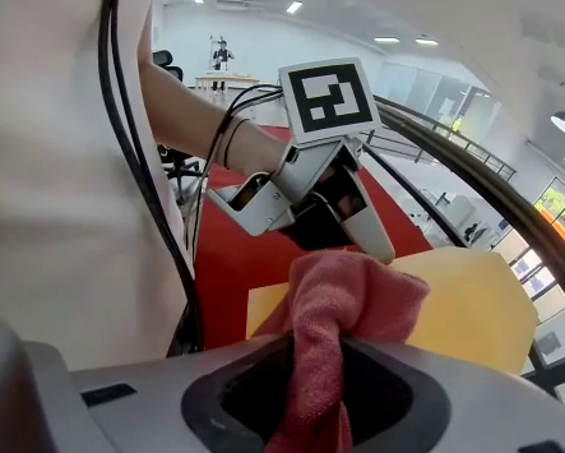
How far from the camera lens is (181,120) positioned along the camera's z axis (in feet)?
0.65

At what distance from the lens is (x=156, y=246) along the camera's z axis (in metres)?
0.19

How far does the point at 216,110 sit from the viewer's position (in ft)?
0.64

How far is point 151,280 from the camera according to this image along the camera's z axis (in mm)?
171

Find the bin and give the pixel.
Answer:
(472, 309)

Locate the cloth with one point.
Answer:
(325, 340)

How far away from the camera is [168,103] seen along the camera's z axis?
19.2 centimetres

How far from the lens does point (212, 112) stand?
0.639 ft

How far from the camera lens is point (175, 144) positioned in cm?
21.9
